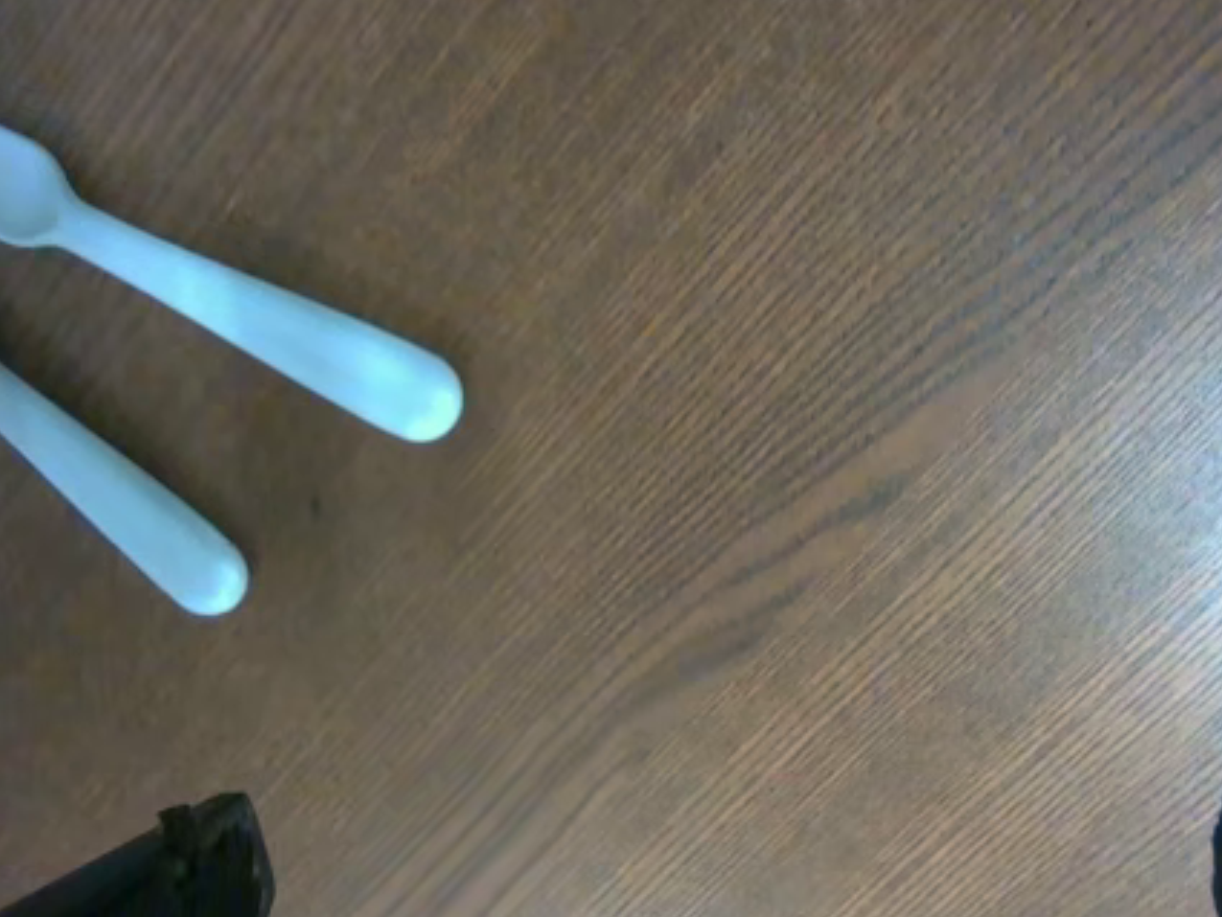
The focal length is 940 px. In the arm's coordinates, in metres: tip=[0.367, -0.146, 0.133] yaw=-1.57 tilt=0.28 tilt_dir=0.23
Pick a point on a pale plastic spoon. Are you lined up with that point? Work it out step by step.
Pale plastic spoon: pixel (21, 424)
Going straight down, the gripper lands at: (757, 558)
Offset right in the picture ≈ -0.185 m
Offset up in the picture ≈ 0.032 m
Picture right, in the arm's axes = (cos(yaw), sin(yaw)) = (cos(-1.57), sin(-1.57)) = (0.001, -1.000)
Picture up, in the arm's axes = (-sin(yaw), cos(yaw)) = (1.000, 0.001)
Move = offset right × picture right + offset up × picture up = -0.185 × (0.001, -1.000) + 0.032 × (1.000, 0.001) = (0.032, 0.185) m
Goal = tip + move = (0.367, -0.146) + (0.032, 0.185) = (0.399, 0.039) m
Length of the move = √(0.032² + 0.185²) = 0.188 m
Lined up (within 0.02 m)? 0.188 ≥ 0.02, so no
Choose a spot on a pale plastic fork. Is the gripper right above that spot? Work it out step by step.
Pale plastic fork: pixel (182, 280)
Going straight down, the gripper lands at: (757, 558)
Offset right in the picture ≈ -0.139 m
Offset up in the picture ≈ 0.067 m
Picture right, in the arm's axes = (cos(yaw), sin(yaw)) = (cos(-1.57), sin(-1.57)) = (0.001, -1.000)
Picture up, in the arm's axes = (-sin(yaw), cos(yaw)) = (1.000, 0.001)
Move = offset right × picture right + offset up × picture up = -0.139 × (0.001, -1.000) + 0.067 × (1.000, 0.001) = (0.067, 0.139) m
Goal = tip + move = (0.367, -0.146) + (0.067, 0.139) = (0.434, -0.007) m
Length of the move = √(0.067² + 0.139²) = 0.154 m
Lined up (within 0.02 m)? 0.154 ≥ 0.02, so no
